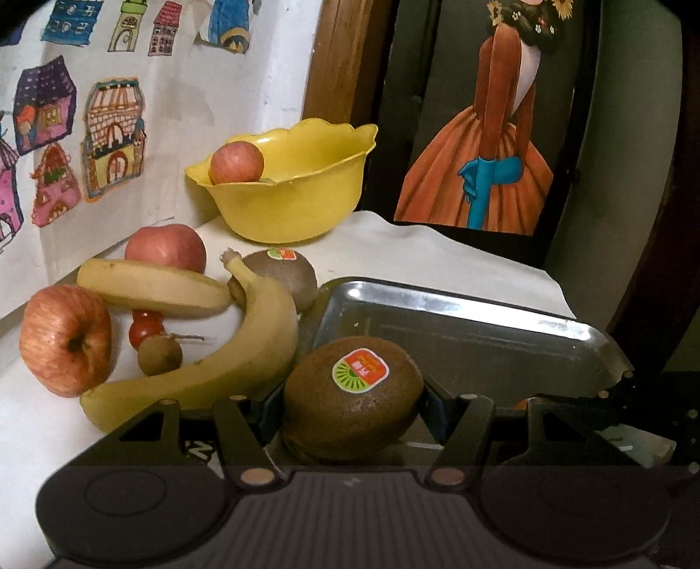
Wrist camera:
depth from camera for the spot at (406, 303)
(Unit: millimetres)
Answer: 287 mm
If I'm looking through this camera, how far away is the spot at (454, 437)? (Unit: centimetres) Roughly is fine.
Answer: 8 cm
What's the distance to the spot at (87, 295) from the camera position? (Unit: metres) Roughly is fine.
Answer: 0.14 m
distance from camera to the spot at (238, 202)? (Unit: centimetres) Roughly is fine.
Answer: 30 cm
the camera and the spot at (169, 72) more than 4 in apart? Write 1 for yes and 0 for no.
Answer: 1
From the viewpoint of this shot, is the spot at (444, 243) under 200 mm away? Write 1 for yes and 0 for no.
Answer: 0
